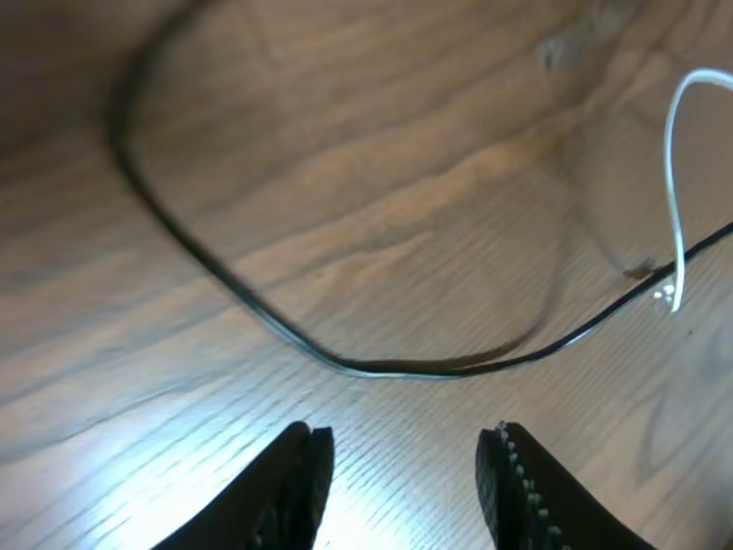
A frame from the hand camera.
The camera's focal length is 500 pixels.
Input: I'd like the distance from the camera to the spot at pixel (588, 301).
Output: Approximately 26.4 centimeters.
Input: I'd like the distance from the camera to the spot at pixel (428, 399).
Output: Approximately 21.9 centimeters.
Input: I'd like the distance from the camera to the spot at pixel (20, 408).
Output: Approximately 15.1 centimeters.
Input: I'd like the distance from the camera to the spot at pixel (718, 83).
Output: Approximately 31.1 centimeters.
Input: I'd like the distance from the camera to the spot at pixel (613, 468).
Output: Approximately 28.6 centimeters.
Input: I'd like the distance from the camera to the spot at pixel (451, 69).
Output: Approximately 21.2 centimeters.
